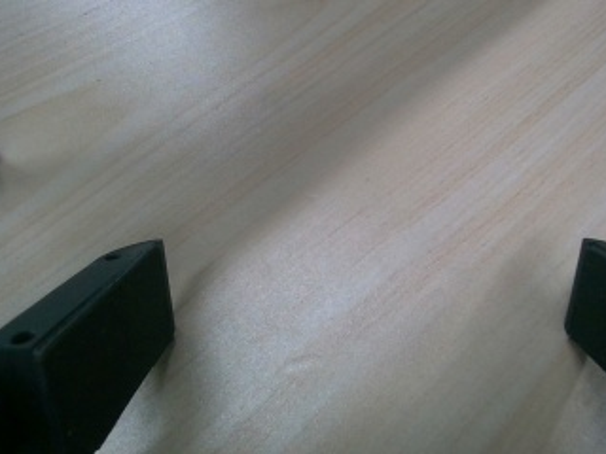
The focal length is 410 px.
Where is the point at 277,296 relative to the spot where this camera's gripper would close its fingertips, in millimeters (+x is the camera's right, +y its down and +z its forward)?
(-25, 14, 19)

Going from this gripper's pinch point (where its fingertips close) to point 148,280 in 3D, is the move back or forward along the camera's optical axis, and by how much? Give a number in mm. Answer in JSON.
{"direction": "back", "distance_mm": 25}

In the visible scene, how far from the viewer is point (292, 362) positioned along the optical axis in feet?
0.405

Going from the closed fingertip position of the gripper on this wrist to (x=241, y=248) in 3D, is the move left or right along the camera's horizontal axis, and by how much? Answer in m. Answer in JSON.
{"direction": "left", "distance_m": 0.037}

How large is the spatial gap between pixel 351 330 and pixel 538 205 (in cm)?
7.9

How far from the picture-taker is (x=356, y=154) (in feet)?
0.497

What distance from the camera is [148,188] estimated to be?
0.151 meters

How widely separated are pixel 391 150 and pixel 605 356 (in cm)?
9.4

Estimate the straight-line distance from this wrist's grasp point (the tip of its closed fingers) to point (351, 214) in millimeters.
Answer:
31

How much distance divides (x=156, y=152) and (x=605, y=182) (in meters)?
0.164

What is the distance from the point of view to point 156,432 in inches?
3.77

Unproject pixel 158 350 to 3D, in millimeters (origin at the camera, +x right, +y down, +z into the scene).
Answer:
(-31, 27, 92)

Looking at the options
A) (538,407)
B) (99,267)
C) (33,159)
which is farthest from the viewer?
(33,159)

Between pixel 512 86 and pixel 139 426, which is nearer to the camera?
pixel 139 426

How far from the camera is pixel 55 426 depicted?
62mm

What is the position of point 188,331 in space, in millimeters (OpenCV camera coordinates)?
(-32, 30, 119)

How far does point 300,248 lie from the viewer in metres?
0.138

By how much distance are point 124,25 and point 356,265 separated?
15.1 cm

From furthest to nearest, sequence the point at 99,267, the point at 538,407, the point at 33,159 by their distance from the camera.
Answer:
the point at 33,159
the point at 538,407
the point at 99,267

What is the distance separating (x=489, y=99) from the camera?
0.159 m

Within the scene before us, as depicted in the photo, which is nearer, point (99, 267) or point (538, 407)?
point (99, 267)

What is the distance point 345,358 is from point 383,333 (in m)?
0.014

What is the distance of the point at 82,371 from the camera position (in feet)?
0.224

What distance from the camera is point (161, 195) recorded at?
0.491 ft

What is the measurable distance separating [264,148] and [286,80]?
0.110 feet

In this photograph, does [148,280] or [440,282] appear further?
[440,282]

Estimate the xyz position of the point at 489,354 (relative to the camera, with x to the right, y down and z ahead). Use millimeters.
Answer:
(56, 38, 120)
